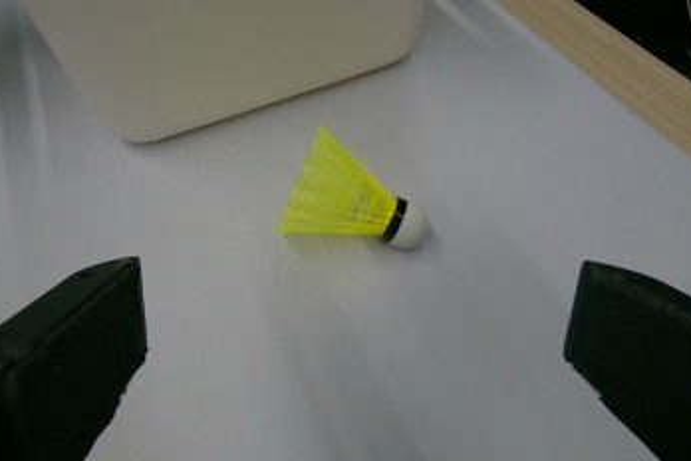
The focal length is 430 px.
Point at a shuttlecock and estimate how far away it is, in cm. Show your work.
Position in the image: (342, 203)
Edge pixels: (299, 179), (426, 235)
Size in the image = sqrt((426 - 299)**2 + (235 - 179)**2) = 139 px
Actual size ~ 7.8 cm
Depth = focal length * actual size / size in the image = 430 * 7.8 / 139 = 24.1 cm
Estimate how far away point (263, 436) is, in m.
0.202
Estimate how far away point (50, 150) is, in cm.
30.2
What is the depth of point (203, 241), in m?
0.260
